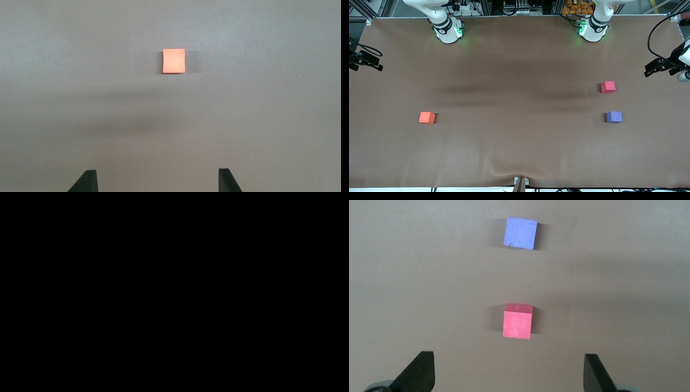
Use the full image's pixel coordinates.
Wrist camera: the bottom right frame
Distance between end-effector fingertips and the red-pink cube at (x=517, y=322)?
38.8 cm
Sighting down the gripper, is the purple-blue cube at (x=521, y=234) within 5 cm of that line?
No
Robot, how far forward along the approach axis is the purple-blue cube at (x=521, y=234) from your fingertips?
36.6 cm
